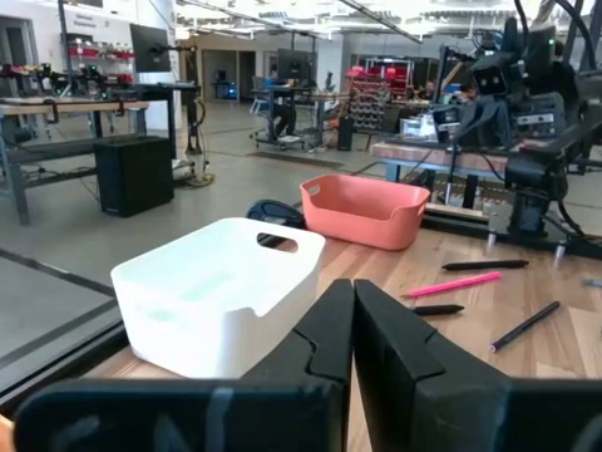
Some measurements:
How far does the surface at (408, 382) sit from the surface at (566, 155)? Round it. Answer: That's roughly 0.6 m.
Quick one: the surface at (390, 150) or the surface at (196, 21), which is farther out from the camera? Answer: That would be the surface at (196, 21).
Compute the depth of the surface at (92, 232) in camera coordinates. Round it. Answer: It's 3.0 m away.
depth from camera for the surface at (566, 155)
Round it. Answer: I'd say 0.5 m.
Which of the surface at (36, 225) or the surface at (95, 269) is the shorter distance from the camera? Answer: The surface at (95, 269) is the nearer one.
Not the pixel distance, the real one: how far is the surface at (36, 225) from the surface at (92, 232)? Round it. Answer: I get 0.4 m.
